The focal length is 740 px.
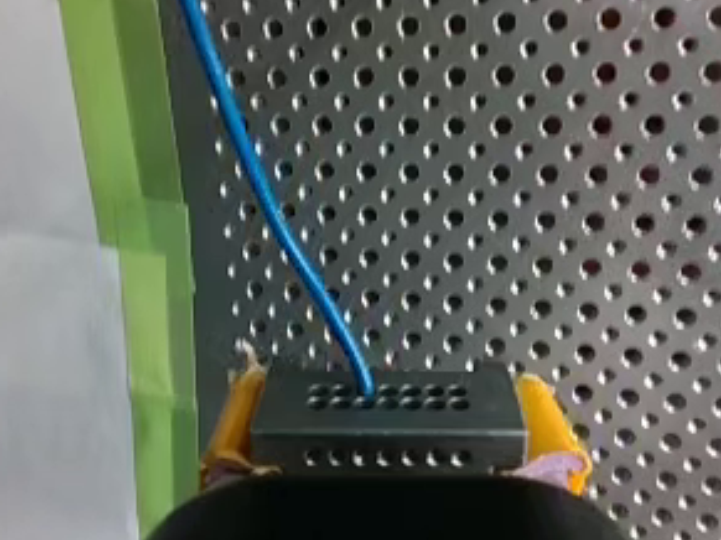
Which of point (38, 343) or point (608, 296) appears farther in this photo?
point (38, 343)

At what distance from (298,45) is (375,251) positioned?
9.8 centimetres

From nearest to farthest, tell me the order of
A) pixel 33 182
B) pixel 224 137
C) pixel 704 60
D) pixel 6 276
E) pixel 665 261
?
pixel 704 60
pixel 665 261
pixel 224 137
pixel 33 182
pixel 6 276

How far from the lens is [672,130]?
0.299m

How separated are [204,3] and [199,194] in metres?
0.087

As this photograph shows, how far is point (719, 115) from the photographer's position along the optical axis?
293 millimetres

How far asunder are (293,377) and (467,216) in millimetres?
227

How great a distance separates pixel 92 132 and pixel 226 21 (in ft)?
0.298

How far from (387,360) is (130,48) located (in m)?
0.190

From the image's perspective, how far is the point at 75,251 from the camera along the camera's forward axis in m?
0.398

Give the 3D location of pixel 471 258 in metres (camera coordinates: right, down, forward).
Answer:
(0.051, -0.005, 0.338)

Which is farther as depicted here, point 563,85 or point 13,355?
point 13,355

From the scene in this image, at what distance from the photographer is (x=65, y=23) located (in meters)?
0.358

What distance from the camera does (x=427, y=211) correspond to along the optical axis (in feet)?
1.106

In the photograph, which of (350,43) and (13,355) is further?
(13,355)

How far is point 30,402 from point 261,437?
38.8 centimetres

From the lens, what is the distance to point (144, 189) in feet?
1.224

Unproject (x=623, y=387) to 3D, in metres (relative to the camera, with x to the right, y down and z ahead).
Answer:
(0.120, 0.054, 0.337)

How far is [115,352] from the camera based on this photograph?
41.2cm

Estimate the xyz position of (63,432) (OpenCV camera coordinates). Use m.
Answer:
(-0.176, 0.096, 0.445)

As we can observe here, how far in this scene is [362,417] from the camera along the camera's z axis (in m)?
0.107

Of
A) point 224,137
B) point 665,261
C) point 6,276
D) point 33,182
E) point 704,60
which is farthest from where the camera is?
point 6,276

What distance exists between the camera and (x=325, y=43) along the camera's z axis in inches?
12.86
